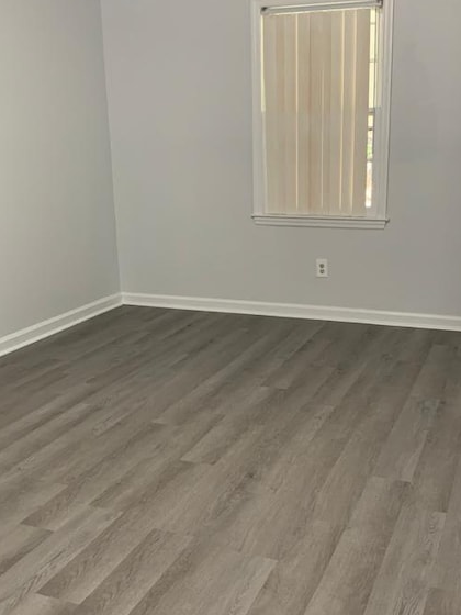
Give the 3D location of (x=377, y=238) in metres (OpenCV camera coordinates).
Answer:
(0.98, -0.46, 4.59)

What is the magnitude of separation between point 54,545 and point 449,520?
132 centimetres

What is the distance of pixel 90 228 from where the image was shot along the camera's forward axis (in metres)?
5.05

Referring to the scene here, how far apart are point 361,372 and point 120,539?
1860 mm

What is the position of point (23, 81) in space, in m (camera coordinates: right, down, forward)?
(-1.28, -1.39, 4.31)

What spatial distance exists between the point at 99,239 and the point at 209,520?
3.17m

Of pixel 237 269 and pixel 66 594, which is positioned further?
pixel 237 269

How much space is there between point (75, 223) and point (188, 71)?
4.34ft

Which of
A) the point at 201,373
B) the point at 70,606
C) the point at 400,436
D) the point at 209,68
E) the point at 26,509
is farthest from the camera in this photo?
the point at 209,68

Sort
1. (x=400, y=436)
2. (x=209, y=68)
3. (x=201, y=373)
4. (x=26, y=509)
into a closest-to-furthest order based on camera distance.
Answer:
1. (x=26, y=509)
2. (x=400, y=436)
3. (x=201, y=373)
4. (x=209, y=68)

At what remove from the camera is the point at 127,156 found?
5196mm

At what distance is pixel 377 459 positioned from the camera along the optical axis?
2.77m

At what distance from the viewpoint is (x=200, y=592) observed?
202cm

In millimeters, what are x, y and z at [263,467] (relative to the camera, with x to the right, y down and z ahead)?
(133, 633, 2740)

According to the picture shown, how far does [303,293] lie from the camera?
4.88 meters

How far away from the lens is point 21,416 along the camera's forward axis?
333 cm

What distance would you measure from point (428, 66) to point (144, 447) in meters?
2.92

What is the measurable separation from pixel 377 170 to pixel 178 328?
5.53ft

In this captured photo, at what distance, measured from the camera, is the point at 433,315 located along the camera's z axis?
4538 mm

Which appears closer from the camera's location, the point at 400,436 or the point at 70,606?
the point at 70,606

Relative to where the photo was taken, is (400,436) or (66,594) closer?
(66,594)

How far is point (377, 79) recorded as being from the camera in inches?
172

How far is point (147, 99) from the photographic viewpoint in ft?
16.5
